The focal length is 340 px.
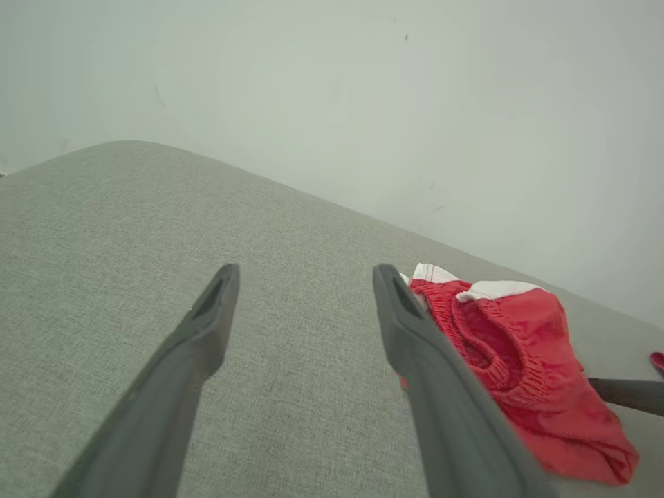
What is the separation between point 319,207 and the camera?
42.3 centimetres

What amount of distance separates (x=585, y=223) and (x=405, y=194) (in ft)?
1.087

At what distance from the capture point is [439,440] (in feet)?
0.210

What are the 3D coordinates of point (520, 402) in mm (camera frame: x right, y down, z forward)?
(117, 96, 221)

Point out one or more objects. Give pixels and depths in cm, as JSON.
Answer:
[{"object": "garment", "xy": [517, 360], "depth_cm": 24.5}]

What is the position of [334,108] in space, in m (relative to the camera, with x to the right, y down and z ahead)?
(0.003, -0.238, 0.561)

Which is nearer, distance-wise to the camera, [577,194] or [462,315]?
[462,315]

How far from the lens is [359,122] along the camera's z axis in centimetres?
57.2

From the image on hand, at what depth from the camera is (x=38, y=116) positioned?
1.895ft

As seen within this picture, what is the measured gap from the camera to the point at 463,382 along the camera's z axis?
6.8 centimetres

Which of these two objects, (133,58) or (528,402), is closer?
(528,402)

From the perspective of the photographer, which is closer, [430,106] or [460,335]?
[460,335]

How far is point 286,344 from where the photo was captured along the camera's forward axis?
22.7cm

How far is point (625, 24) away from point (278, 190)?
22.31 inches

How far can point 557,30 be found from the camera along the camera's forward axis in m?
0.502

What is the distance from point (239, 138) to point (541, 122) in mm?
509

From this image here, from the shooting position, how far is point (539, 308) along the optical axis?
0.841 feet

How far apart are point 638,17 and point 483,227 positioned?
378mm
